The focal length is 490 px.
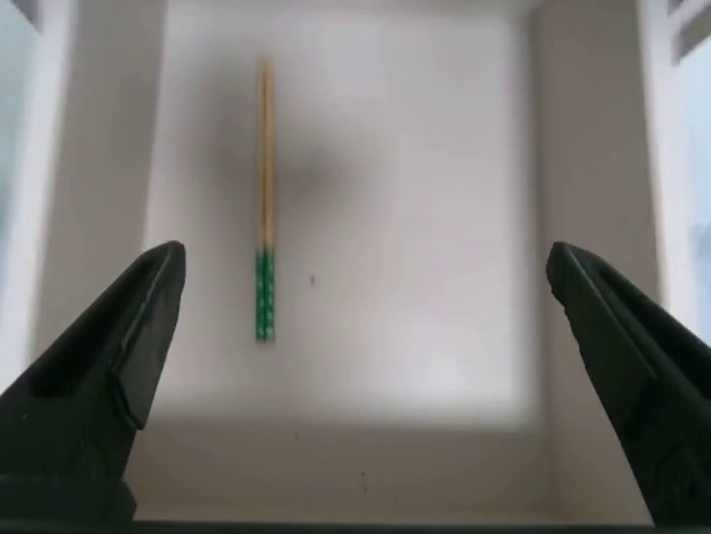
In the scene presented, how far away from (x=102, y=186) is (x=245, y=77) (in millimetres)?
168

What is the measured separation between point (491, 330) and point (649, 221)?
0.490 feet

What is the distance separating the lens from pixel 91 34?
0.906ft

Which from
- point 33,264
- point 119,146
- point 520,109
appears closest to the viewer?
point 33,264

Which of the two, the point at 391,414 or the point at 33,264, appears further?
the point at 391,414

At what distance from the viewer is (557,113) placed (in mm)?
383

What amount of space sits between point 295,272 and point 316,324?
0.146 ft

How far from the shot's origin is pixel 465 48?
0.441m

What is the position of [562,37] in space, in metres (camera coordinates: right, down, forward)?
(0.159, -0.177, 0.378)

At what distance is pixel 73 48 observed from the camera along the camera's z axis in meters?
0.259

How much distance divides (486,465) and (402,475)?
0.065 meters

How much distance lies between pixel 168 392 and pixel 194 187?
0.528 ft

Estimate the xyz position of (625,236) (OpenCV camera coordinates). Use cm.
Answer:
(16.1, -1.8, 29.5)

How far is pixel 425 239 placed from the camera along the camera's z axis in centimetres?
40.3

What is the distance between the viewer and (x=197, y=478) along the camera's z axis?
13.76 inches

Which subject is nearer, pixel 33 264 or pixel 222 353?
pixel 33 264

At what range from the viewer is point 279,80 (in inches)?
16.32

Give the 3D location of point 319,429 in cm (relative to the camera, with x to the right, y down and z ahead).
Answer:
(-2.8, 12.2, 36.4)

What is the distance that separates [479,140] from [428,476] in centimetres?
27.9

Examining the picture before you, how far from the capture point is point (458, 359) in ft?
1.261

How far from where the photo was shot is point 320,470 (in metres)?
0.358

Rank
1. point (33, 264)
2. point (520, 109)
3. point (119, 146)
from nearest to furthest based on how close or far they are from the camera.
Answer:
point (33, 264), point (119, 146), point (520, 109)

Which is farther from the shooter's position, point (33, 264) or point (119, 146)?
point (119, 146)
